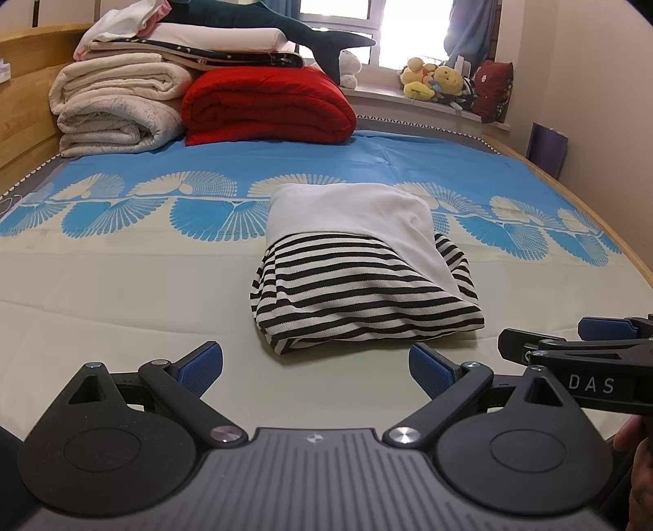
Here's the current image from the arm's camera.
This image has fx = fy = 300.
Query: Could you estimate how far the red quilt @ [265, 107] is from the camera? Answer in a sentence.
Result: It's roughly 84.6 centimetres from the lens.
Query: From where this photo was taken, how far away is the plush shark @ [285, 29]? Tell me briefly.
Result: 85.4 centimetres, roughly.
Query: Depth reading at the spot at pixel [398, 381]? Tell me briefly.
Result: About 30.5 centimetres from the camera.
Query: How far away from the viewer does the folded garment @ [359, 277] sit? Answer in a sentence.
Result: The depth is 32.5 centimetres.
Query: What depth does the camera see the spot at pixel [575, 264] at? Tell me briefly.
Result: Approximately 53.7 centimetres.
